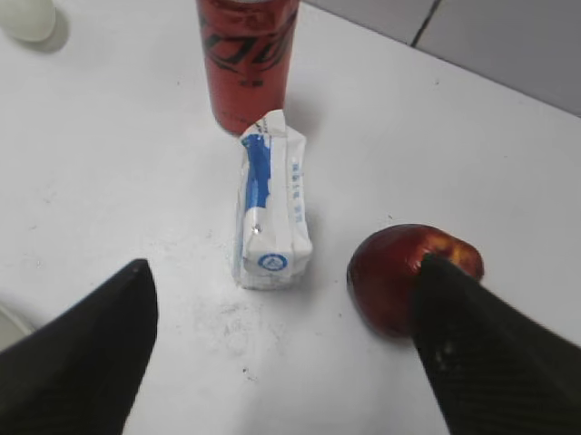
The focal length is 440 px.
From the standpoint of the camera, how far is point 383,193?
11.40 inches

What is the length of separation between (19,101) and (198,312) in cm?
18.2

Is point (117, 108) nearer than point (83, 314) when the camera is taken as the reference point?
No

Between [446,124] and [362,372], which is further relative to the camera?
[446,124]

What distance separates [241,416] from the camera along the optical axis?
236mm

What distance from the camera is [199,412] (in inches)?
9.27

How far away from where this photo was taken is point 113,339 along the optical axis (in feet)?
0.309

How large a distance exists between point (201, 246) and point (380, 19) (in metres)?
0.217

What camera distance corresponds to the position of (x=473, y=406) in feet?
0.296

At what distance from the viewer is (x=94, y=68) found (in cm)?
29.6

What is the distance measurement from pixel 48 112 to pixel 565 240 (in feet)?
1.112

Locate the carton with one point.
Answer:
(270,215)

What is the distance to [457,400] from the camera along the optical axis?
98 mm

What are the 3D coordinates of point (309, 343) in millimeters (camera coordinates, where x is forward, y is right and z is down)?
(247, 9, 79)

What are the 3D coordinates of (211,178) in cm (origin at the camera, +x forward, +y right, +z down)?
(27.5, -5.0, -1.4)

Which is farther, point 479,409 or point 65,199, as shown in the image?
point 65,199

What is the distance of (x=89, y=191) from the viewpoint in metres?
0.273

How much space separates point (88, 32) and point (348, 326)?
25.7 cm
